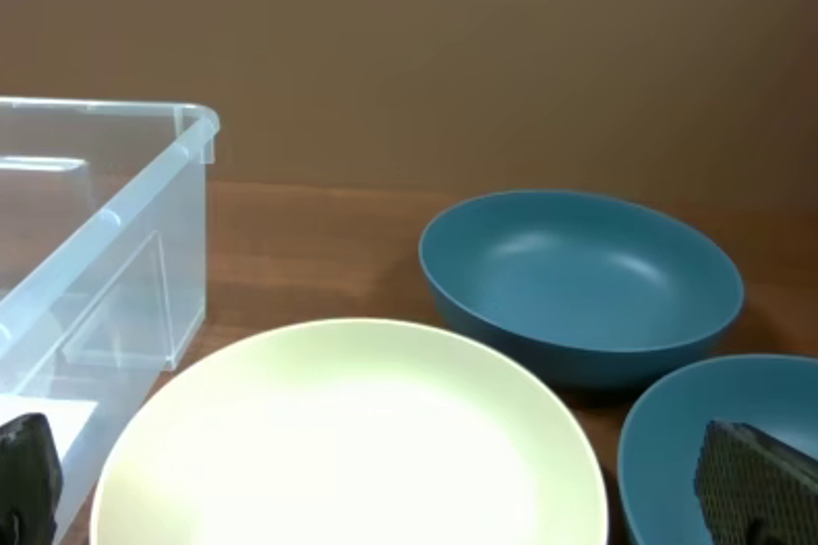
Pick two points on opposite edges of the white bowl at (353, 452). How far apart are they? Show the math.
Actual span ≈ 20.3 cm
Edges: (114, 448), (589, 448)
Apparent span = 589 − 114 = 475 px
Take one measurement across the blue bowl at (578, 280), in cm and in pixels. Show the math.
Actual span ≈ 18.8 cm
Edges: (420, 251), (725, 327)
Apparent span = √((725 − 420)² + (327 − 251)²) = 314 px
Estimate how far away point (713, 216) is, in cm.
60.1
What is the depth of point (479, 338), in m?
0.385
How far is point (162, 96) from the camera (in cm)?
61.9
